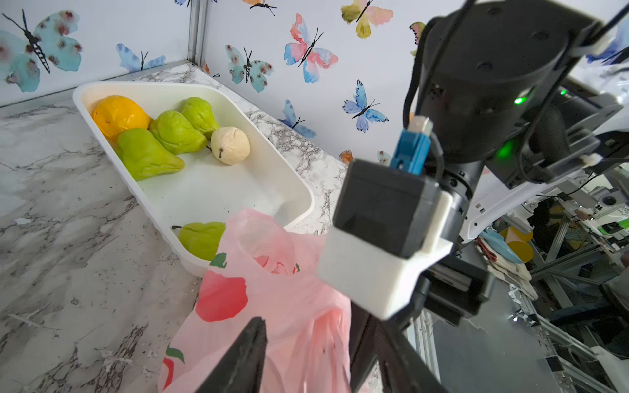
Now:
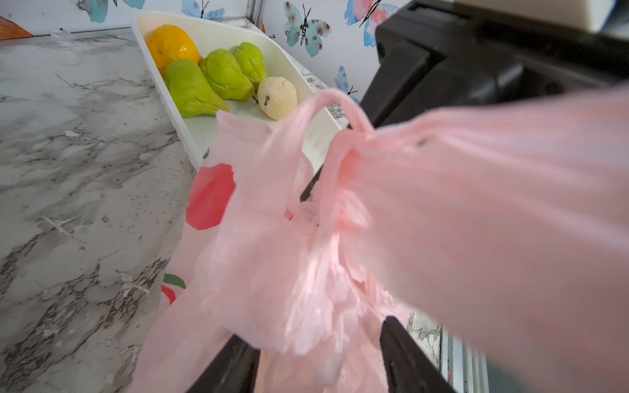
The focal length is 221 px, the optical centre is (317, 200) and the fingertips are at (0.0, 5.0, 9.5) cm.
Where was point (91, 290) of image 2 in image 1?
[73, 374]
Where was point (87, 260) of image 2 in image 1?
[64, 346]
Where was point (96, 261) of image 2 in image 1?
[73, 345]
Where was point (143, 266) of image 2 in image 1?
[122, 337]
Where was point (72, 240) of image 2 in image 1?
[44, 330]
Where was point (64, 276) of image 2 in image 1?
[42, 368]
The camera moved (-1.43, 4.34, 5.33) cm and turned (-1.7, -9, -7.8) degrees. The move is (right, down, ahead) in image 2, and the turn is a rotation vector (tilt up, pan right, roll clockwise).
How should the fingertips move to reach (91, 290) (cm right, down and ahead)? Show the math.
In image 1: (73, 374)
Lens distortion: small
Without the rotation = (73, 374) rotated by (1.7, 9, 7.8) degrees = (126, 313)
Parallax in x = 126 - 91 = 35 px
Pixels from centre = 126 - 317 = -191 px
Depth = (focal length * move right - pixels from centre * move ahead) / parallax = (221 * (-1.43) - (-191) * 5.33) / 35 = (-316.03 - (-1018.03)) / 35 = 702 / 35 = 20.1 cm
Right of the camera ≈ -20.6 cm
Down from the camera ≈ 7.7 cm
Offset = (right, down, depth) - fingertips = (-20.6, 7.7, 20.1) - (0.0, 5.0, 9.5) = (-20.6, 2.7, 10.6) cm
Between the fingers? no
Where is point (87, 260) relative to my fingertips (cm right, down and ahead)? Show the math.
In image 1: (64, 346)
Lens distortion: small
Without the rotation = (64, 346) rotated by (1.7, 9, 7.8) degrees = (122, 289)
Parallax in x = 122 - 87 = 35 px
Pixels from centre = 122 - 317 = -195 px
Depth = (focal length * move right - pixels from centre * move ahead) / parallax = (221 * (-1.43) - (-195) * 5.33) / 35 = (-316.03 - (-1039.35)) / 35 = 723.32 / 35 = 20.7 cm
Right of the camera ≈ -21.6 cm
Down from the camera ≈ 5.3 cm
Offset = (right, down, depth) - fingertips = (-21.6, 5.3, 20.7) - (0.0, 5.0, 9.5) = (-21.6, 0.3, 11.2) cm
Between the fingers? no
